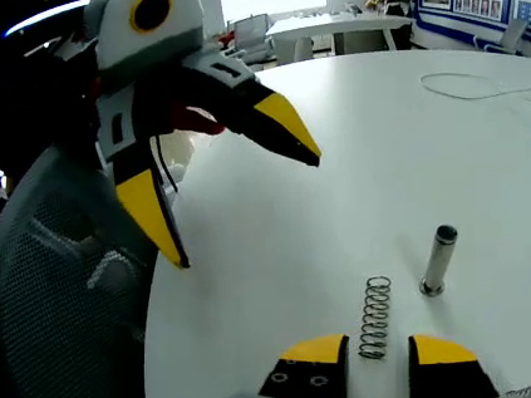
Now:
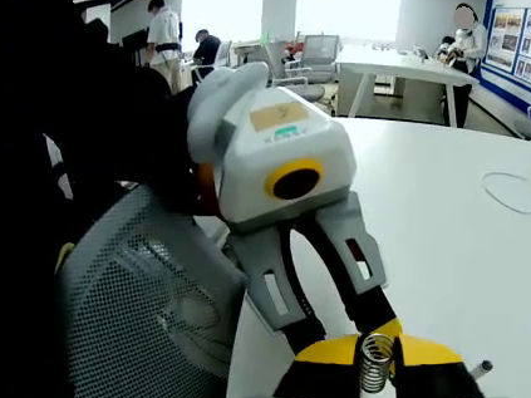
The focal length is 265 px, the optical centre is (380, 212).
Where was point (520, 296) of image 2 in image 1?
[485, 170]
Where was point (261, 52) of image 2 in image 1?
hidden
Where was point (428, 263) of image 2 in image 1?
[359, 154]
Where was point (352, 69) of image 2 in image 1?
[284, 38]
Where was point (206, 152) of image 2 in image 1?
moved
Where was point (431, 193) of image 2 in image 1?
[360, 99]
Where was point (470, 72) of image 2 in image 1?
[406, 14]
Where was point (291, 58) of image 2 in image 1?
[226, 47]
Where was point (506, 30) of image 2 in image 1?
out of view
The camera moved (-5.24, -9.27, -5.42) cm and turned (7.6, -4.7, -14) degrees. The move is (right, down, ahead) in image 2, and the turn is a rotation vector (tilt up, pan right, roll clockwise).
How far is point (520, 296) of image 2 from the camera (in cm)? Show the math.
Same point in image 1: (485, 170)
Lens distortion: too large to triangulate
Depth by eye ≈ 30.7 cm
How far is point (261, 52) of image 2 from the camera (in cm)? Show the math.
Same point in image 1: hidden, so can't triangulate
Depth by eye ≈ 355.0 cm
